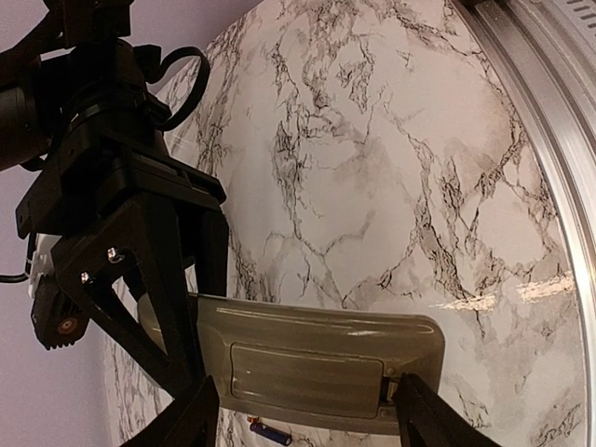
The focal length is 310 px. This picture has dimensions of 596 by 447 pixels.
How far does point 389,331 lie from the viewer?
0.10 meters

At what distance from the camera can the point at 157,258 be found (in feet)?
0.34

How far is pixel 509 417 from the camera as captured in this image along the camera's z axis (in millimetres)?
143

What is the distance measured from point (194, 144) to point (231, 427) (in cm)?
37.2

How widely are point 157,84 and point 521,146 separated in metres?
0.70

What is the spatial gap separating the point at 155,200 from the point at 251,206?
215mm

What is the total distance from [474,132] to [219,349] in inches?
8.41

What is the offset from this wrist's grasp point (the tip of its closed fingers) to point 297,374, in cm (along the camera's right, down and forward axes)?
(-0.3, -0.2, 1.1)

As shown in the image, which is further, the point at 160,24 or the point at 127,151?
the point at 160,24

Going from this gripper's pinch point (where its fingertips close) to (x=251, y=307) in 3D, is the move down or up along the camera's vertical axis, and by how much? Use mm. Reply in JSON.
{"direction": "up", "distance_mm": 24}

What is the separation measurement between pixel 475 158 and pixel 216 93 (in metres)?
0.38

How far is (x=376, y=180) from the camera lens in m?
0.24

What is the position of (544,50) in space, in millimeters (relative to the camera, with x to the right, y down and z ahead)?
(189, -141, 169)

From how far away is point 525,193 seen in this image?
170 mm

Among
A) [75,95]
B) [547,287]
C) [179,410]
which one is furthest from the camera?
[547,287]

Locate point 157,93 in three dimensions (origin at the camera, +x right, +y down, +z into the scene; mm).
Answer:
(-324, -302, 602)

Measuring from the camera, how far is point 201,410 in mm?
79

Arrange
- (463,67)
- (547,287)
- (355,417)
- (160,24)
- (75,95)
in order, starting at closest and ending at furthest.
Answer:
(355,417) → (75,95) → (547,287) → (463,67) → (160,24)

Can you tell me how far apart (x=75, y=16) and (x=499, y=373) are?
0.30 meters

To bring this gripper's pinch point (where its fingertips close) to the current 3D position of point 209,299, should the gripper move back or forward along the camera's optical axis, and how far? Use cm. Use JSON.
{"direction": "forward", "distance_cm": 2.8}

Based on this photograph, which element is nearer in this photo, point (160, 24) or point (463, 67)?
point (463, 67)

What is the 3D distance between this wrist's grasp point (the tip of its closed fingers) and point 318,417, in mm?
19

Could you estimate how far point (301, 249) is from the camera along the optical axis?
27.0 centimetres

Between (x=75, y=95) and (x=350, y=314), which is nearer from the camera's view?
(x=350, y=314)

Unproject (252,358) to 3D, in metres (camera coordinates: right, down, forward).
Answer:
(-0.019, 0.047, 0.108)

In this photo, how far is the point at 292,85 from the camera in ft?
1.07

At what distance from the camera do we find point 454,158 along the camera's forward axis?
0.20 meters
